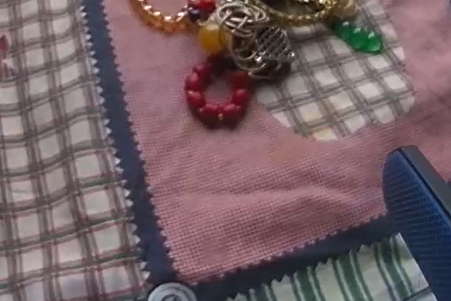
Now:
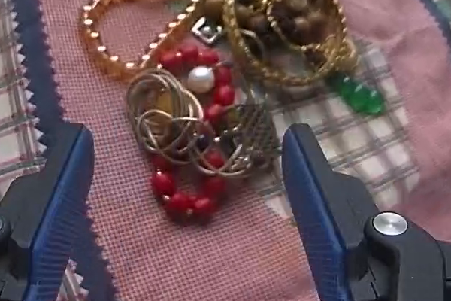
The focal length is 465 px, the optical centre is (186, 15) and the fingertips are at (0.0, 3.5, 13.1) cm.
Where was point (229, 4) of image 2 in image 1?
out of view
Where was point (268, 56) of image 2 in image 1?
[276, 7]
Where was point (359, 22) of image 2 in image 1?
out of view
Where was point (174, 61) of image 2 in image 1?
[197, 10]
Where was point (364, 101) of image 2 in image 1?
[364, 41]
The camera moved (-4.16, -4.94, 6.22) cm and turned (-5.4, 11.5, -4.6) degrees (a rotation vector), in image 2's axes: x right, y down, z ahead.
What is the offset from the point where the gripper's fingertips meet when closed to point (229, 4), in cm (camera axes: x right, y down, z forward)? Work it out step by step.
In image 1: out of view, so can't triangulate
Estimated depth ≈ 22.2 cm
Right of the camera = (x - centre x) * depth / focal length = (229 - 186) * 22.2 / 465 = 2.1 cm
Down from the camera = (y - centre y) * depth / focal length = (4 - 15) * 22.2 / 465 = -0.5 cm
From the fingertips = (right, down, depth) - fingertips = (2.1, -0.5, 22.2) - (0.0, 3.5, 13.1) = (2.1, -4.0, 9.1) cm
If I closed now, would that point be between the fingertips? no
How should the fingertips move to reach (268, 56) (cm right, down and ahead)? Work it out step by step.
In image 1: (276, 7)
Lens distortion: small
Corrected for the turn = (276, 7) rotated by (5.4, -11.5, 4.6) degrees = (184, -33)
Shift in y = -33 - 56 = -89 px
Pixels from centre = -33 - 15 = -48 px
Depth = (focal length * move down - pixels from centre * move ahead) / shift = (465 * (-4.94) - (-48) * 6.22) / (-89) = (-2297.1 - (-298.56)) / (-89) = -1998.54 / (-89) = 22.5 cm
Right of the camera = (x - centre x) * depth / focal length = (268 - 186) * 22.5 / 465 = 4.0 cm
Down from the camera = (y - centre y) * depth / focal length = (56 - 15) * 22.5 / 465 = 2.0 cm
From the fingertips = (right, down, depth) - fingertips = (4.0, 2.0, 22.5) - (0.0, 3.5, 13.1) = (4.0, -1.5, 9.4) cm
If I closed now, would that point be between the fingertips? no
